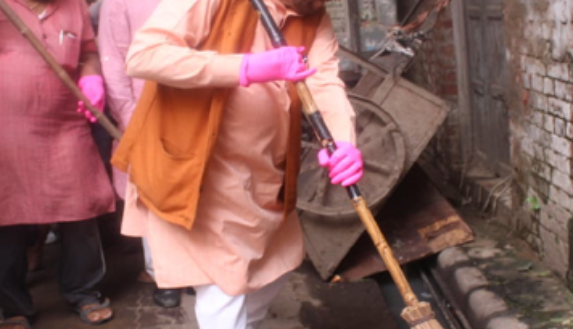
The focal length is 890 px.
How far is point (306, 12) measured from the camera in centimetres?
300

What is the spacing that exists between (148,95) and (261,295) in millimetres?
954

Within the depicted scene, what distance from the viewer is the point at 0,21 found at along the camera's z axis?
158 inches

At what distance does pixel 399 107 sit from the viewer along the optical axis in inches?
191

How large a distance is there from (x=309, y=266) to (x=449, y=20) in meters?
2.16

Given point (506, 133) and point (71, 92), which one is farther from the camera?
point (506, 133)

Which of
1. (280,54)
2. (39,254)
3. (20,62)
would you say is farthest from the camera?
(39,254)

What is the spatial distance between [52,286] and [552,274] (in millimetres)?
2797

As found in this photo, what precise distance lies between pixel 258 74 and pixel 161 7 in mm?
408

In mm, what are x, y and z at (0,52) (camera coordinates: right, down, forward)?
(-1287, -504, 4036)

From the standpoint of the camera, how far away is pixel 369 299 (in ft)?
15.4

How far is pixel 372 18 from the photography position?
290 inches

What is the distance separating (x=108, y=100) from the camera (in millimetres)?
4458

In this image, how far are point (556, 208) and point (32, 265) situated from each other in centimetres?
312

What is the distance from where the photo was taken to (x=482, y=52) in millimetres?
5909

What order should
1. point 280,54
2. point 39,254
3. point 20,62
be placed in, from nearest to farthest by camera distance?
point 280,54
point 20,62
point 39,254

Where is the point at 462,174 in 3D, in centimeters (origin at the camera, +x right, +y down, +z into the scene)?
(120, 7, 602)

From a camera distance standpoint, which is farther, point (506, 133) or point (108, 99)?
point (506, 133)

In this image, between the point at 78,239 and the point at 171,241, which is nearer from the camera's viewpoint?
the point at 171,241

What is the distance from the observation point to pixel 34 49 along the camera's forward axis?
4.06m

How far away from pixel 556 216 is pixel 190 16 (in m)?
2.19

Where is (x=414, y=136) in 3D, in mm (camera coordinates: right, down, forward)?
(685, -151, 4724)

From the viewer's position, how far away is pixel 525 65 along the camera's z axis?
4431 millimetres
